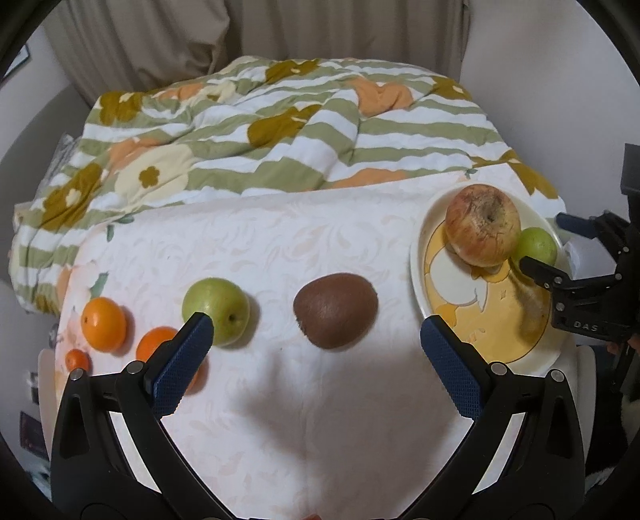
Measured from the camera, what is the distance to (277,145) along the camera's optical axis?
1.662 ft

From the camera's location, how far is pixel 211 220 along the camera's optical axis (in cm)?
25.3

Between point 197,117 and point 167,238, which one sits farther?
point 197,117

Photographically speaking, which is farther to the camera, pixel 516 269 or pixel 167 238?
pixel 167 238

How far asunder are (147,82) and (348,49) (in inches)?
41.59

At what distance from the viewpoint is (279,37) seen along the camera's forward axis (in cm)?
87.7

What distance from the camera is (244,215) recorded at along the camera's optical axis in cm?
25.2

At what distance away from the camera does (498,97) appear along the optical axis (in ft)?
2.165

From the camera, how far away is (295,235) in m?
0.236

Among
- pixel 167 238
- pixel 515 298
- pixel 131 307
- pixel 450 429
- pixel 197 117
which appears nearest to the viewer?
pixel 450 429

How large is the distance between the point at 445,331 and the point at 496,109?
1093 mm

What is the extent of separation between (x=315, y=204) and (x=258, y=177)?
0.798 feet

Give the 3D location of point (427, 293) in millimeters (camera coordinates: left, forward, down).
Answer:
(-91, 189, 40)

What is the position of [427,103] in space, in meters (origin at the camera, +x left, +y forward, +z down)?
(-0.355, 0.651, -0.462)

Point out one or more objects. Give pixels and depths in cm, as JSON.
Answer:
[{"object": "bed", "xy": [256, 240], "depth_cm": 23.6}, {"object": "kiwi", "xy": [335, 310], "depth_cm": 16.2}, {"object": "green apple", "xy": [216, 310], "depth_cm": 15.8}]

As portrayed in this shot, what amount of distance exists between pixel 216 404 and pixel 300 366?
8.2 centimetres

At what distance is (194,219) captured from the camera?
255 millimetres

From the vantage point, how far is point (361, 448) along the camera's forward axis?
14.0 cm
